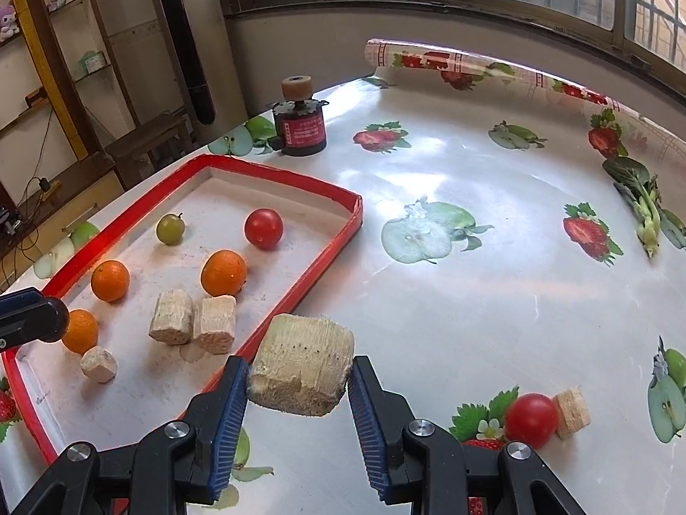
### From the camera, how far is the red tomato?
13.5cm

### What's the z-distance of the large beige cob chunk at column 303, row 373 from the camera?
10.5cm

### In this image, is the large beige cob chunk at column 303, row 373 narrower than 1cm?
no

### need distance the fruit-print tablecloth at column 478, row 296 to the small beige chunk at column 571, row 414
11.1cm

